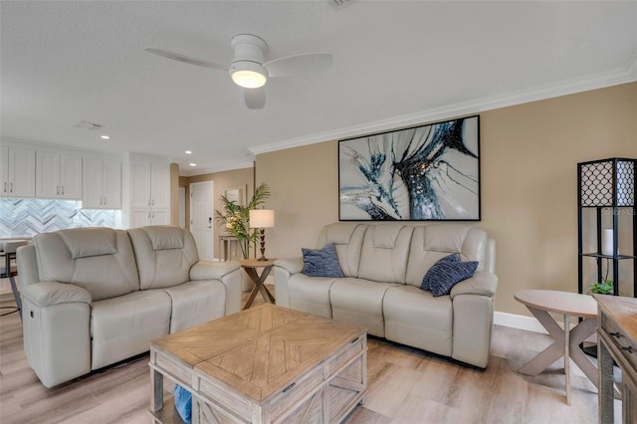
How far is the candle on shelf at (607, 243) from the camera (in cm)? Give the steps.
Endpoints: (608, 228), (608, 255)
Physical span ≈ 21.9 cm
Span in pixels = 255 - 228 = 27 px
Focal length ≈ 300 px
Distance from the camera = focal length * physical span / span in pixels = 300 * 21.9 / 27 = 243.3 cm
